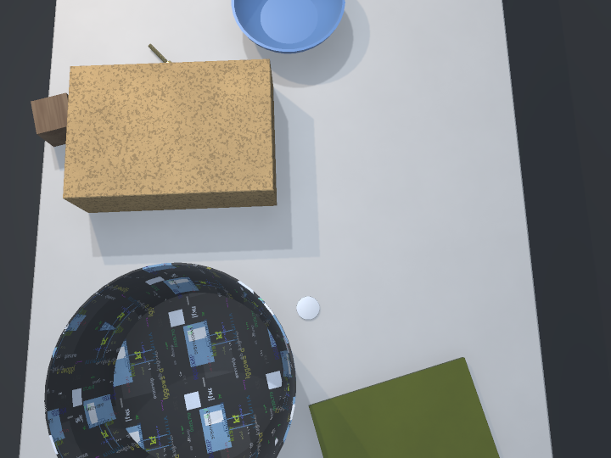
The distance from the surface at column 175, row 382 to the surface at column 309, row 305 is 6.2 inches.
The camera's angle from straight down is 12°.
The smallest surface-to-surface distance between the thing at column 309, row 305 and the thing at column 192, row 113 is 4.1 inches.
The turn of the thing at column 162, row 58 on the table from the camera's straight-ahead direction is 43°.
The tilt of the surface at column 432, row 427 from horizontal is 0°.
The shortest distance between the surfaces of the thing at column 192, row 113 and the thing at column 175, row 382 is 3.1 inches.
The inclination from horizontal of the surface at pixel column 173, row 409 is 0°.
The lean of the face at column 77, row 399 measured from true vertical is 7°.
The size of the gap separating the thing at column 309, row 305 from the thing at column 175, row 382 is 1.3 inches.
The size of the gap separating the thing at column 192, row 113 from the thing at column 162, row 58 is 1.0 inches.
